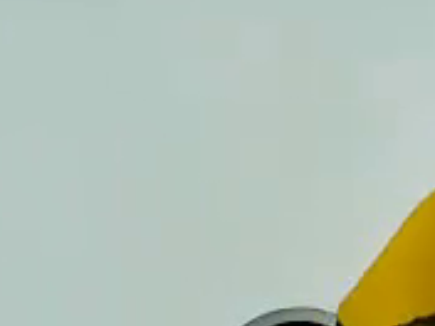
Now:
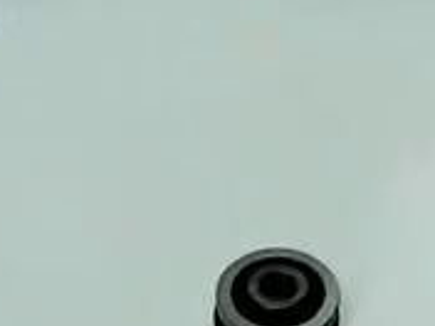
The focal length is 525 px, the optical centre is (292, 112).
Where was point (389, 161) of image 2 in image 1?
[409, 169]
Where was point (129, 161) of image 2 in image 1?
[98, 193]
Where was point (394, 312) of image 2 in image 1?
out of view
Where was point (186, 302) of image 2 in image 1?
out of view
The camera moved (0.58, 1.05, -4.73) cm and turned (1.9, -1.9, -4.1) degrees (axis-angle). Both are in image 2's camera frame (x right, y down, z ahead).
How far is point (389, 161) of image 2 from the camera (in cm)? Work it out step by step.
Same point in image 1: (409, 169)
Lens distortion: small
Without the rotation = (409, 169) rotated by (-1.9, 1.9, 4.1) degrees = (423, 196)
Shift in y = 196 - 161 = 35 px
Pixels from centre = 196 - 112 = 84 px
Depth = (focal length * move down - pixels from centre * move ahead) / shift = (525 * 1.05 - 84 * (-4.73)) / 35 = (551.25 - (-397.32)) / 35 = 948.57 / 35 = 27.1 cm
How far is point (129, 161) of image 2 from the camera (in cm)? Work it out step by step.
Same point in image 1: (98, 193)
Lens distortion: too large to triangulate
Depth by eye ~ 25.9 cm
